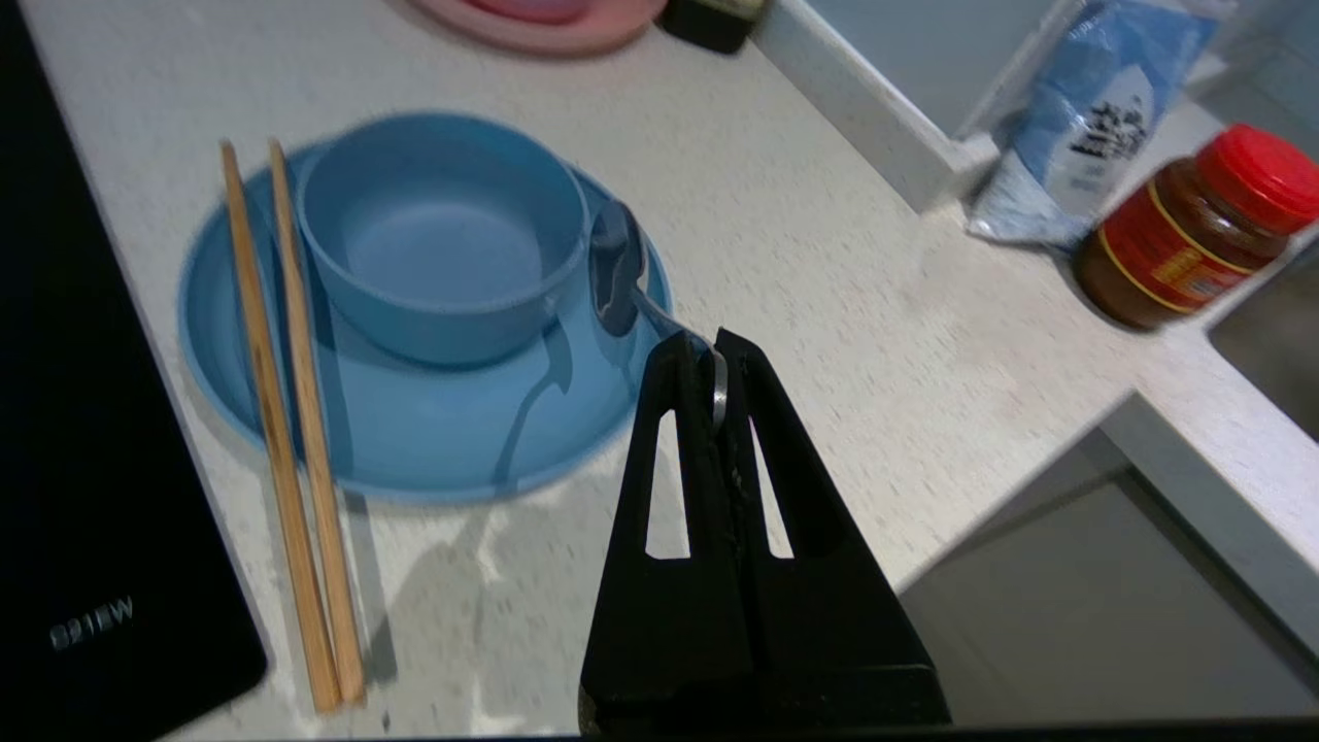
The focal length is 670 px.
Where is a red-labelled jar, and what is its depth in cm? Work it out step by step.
Location: (1197, 230)
Edge pixels: (1161, 168), (1237, 284)
Size in the image = √((1237 − 1161)² + (284 − 168)²) = 139 px
Real size ≈ 8.0 cm
Distance from the camera = focal length × real size ÷ size in the image = 670 × 8.0 ÷ 139 = 38.6 cm
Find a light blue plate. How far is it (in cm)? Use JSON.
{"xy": [446, 434], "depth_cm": 26.5}
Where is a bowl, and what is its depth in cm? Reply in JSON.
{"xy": [441, 204], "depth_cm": 31.3}
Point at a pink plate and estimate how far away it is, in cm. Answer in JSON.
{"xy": [497, 32], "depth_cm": 38.6}
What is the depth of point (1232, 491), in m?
0.383
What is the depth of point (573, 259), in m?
0.262
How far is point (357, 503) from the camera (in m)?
0.253
